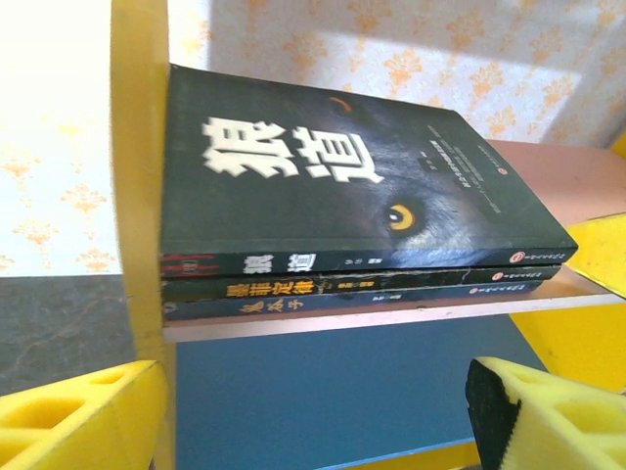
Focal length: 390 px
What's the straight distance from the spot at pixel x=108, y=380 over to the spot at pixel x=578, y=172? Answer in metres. Close to 0.449 metres.
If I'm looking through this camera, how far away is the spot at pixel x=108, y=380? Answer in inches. Estimated at 3.2 inches.
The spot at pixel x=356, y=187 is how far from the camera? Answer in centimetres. Close to 19.3 centimetres.
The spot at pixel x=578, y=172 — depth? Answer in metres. Roughly 0.386 metres.
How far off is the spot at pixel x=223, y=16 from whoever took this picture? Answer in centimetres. About 43.7 centimetres from the camera.
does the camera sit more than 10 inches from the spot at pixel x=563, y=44 Yes
